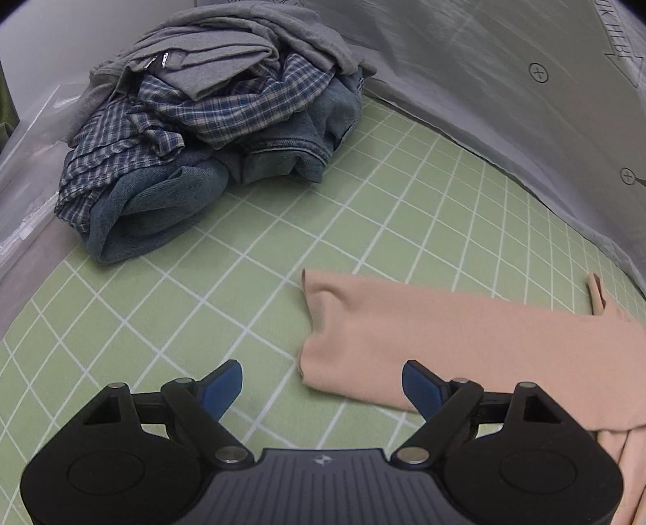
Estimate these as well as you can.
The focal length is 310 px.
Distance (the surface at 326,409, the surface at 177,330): 4 in
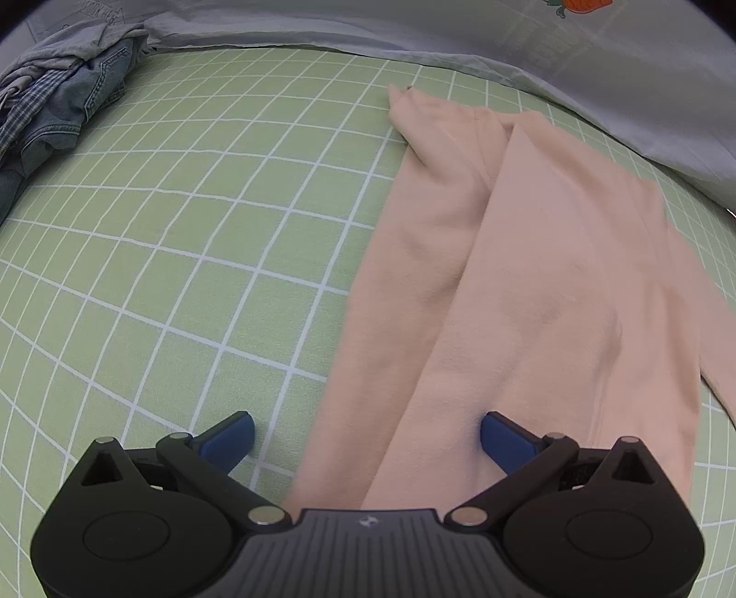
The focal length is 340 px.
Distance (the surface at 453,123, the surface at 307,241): 7 in
